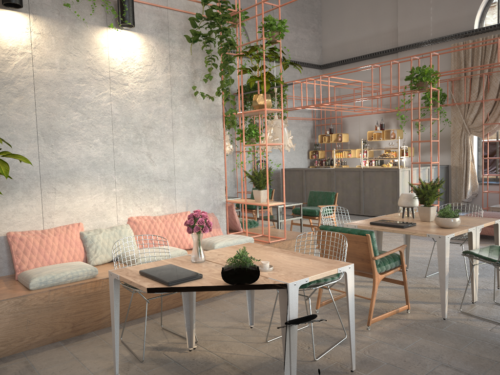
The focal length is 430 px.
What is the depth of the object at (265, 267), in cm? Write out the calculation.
Opposite edges: (258, 267), (273, 267)
True size ≈ 10.4 cm
Size in the image = 273 - 258 = 15 px
Depth = focal length * true size / size in the image = 430 * 10.4 / 15 = 298.1 cm
